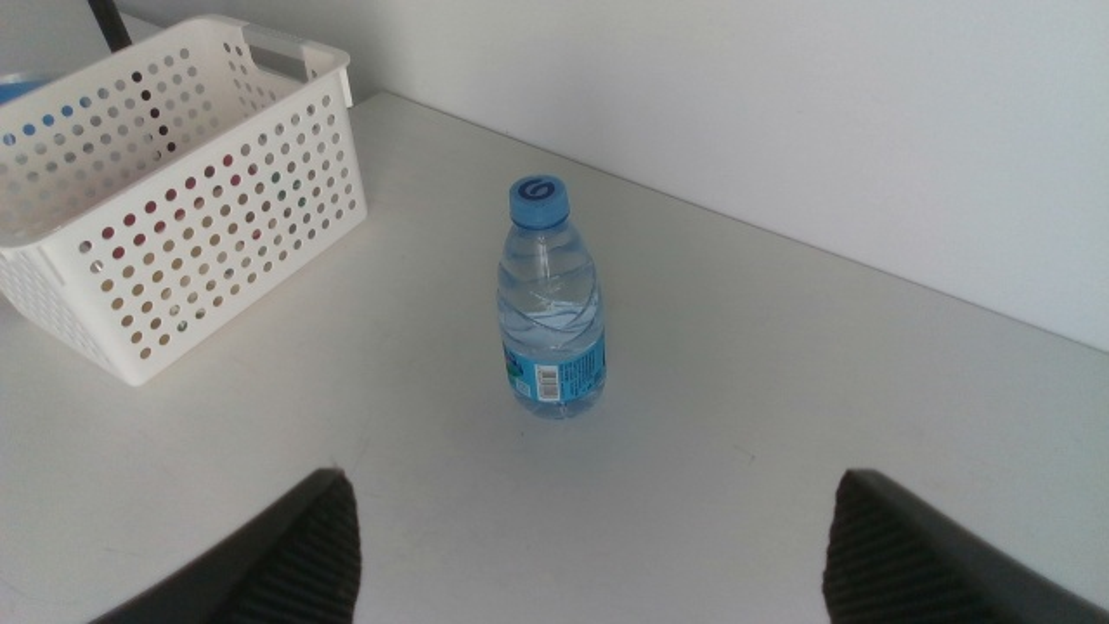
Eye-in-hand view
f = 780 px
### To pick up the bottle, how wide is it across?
Width-wise, the bottle comes in at 6.0cm.

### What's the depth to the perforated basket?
The depth of the perforated basket is 50.9cm.

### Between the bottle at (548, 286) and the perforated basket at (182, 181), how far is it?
A straight line from the perforated basket at (182, 181) to the bottle at (548, 286) would be 25.7cm long.

